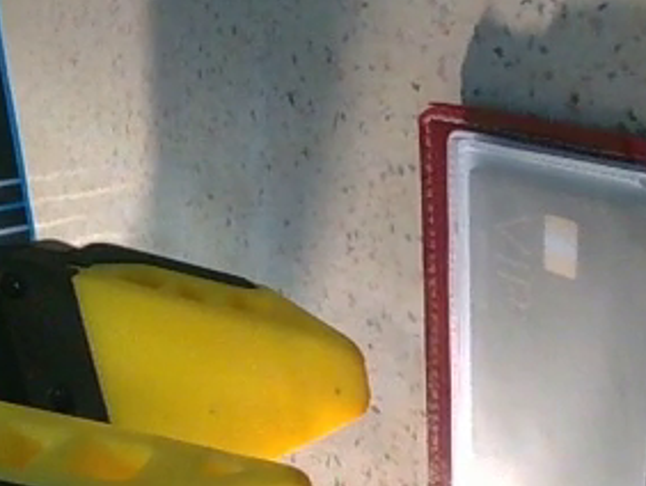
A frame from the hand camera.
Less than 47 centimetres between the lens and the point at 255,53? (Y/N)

Y

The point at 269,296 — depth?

19.5 centimetres

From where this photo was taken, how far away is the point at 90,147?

46.5 centimetres

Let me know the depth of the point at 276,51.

26.7 centimetres

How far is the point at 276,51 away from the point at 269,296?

9.8 centimetres

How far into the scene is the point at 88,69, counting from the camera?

43.8 centimetres

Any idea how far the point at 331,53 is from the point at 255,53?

4.6 centimetres

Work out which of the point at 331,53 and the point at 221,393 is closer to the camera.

the point at 221,393

